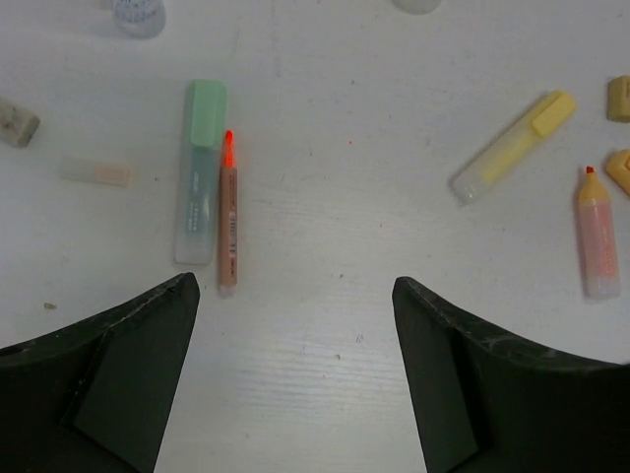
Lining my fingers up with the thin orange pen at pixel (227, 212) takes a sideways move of five centimetres to the left.
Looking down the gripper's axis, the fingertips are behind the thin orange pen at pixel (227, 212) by nine centimetres.
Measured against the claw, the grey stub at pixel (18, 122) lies left.
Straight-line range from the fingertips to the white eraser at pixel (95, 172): seventeen centimetres.
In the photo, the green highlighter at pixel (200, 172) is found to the left of the gripper.
